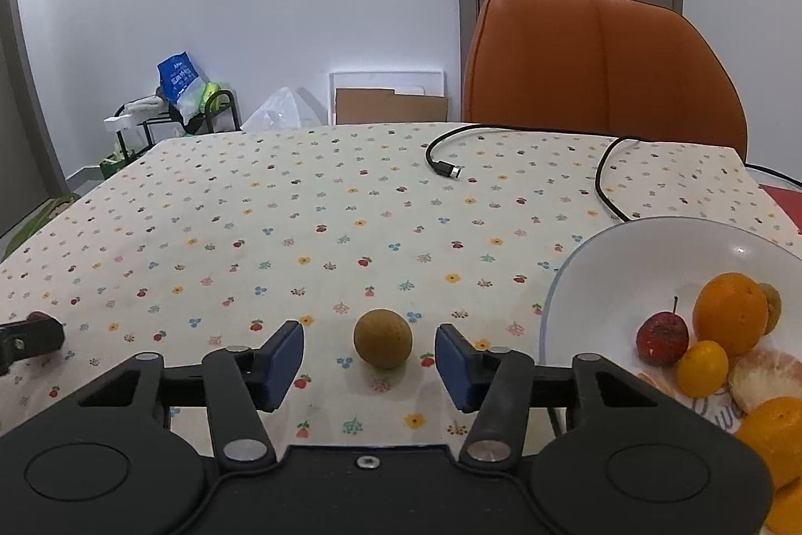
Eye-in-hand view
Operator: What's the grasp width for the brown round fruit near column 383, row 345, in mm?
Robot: 27 millimeters
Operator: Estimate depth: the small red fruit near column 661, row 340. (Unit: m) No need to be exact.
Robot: 0.14 meters
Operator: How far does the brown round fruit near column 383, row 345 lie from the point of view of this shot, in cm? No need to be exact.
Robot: 17 centimeters
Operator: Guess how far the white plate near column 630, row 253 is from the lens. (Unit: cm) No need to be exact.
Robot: 18 centimeters
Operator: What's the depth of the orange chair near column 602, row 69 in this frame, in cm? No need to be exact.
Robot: 50 centimeters
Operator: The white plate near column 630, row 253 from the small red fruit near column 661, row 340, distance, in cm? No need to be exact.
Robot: 5 centimeters
